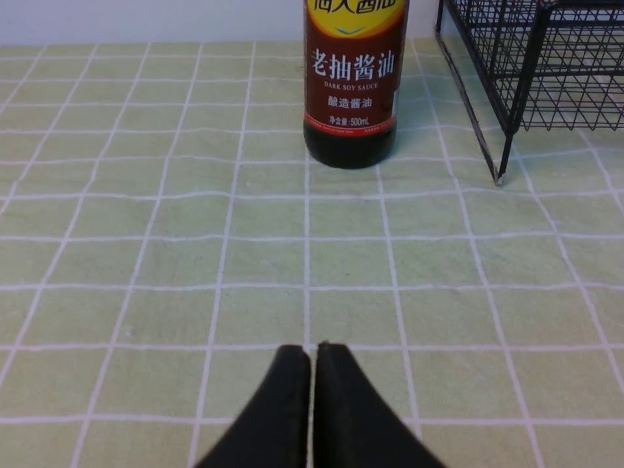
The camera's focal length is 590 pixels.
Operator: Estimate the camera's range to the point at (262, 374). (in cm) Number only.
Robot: 28.3
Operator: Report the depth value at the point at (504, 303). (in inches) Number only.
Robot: 12.5
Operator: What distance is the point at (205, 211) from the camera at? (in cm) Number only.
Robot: 37.2
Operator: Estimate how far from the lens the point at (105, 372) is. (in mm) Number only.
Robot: 282
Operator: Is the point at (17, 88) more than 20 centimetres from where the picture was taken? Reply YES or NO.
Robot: YES
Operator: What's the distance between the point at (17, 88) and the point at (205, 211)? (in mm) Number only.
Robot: 236
